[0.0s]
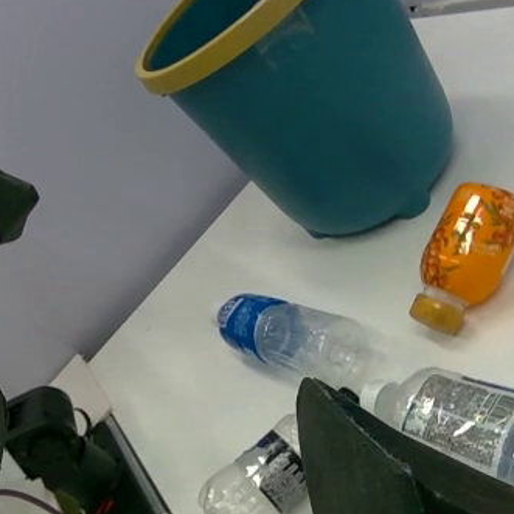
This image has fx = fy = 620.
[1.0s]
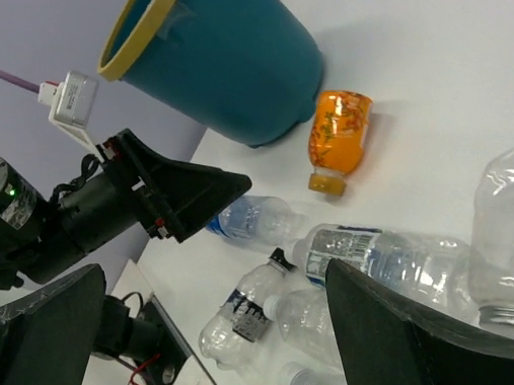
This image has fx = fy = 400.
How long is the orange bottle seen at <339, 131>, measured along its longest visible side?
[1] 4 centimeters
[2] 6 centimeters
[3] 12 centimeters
3
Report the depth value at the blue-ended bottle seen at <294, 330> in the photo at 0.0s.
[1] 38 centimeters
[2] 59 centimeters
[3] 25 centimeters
2
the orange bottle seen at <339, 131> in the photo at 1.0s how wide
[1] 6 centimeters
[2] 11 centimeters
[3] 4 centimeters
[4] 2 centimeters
1
